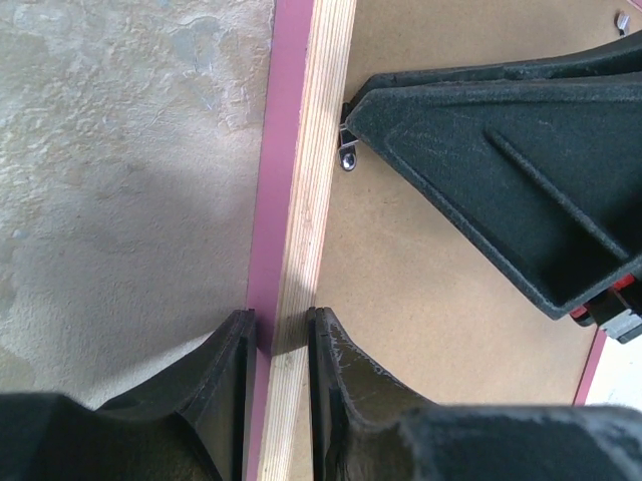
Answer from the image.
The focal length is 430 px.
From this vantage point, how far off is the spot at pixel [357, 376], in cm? 8.6 cm
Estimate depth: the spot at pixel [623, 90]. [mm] 101 mm
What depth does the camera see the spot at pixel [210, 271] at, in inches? 5.6 in
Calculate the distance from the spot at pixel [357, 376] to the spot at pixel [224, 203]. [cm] 7.6 cm
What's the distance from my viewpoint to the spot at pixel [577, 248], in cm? 12.3 cm
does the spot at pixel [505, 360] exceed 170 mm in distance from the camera Yes
